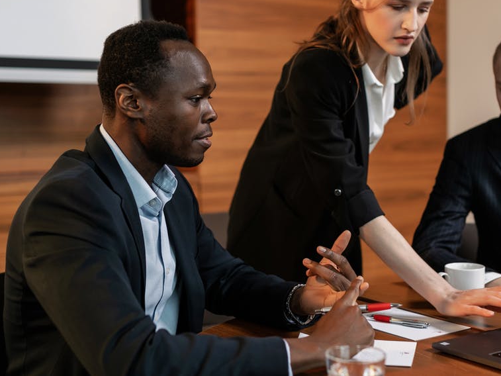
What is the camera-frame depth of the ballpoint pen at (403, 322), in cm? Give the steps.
Edge pixels: (371, 316), (429, 326)
True span across the line of sight ≈ 11.3 cm
Span in pixels = sqrt((429 - 371)^2 + (326 - 316)^2) = 59 px
Focal length ≈ 710 px
Distance = focal length * true span / span in pixels = 710 * 11.3 / 59 = 136.0 cm
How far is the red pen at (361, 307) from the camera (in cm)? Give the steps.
Edge pixels: (314, 313), (401, 305)
True span across the line of sight ≈ 17.0 cm
Span in pixels = sqrt((401 - 314)^2 + (313 - 305)^2) = 87 px
Distance = focal length * true span / span in pixels = 710 * 17.0 / 87 = 138.7 cm
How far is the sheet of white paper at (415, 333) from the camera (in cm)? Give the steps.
Edge pixels: (366, 315), (468, 328)
True span across the line of sight ≈ 19.1 cm
Span in pixels = sqrt((468 - 366)^2 + (328 - 315)^2) = 103 px
Distance = focal length * true span / span in pixels = 710 * 19.1 / 103 = 131.7 cm
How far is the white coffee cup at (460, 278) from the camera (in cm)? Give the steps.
Edge pixels: (439, 274), (485, 274)
True span across the line of sight ≈ 9.7 cm
Span in pixels = 485 - 439 = 46 px
Distance = focal length * true span / span in pixels = 710 * 9.7 / 46 = 149.7 cm
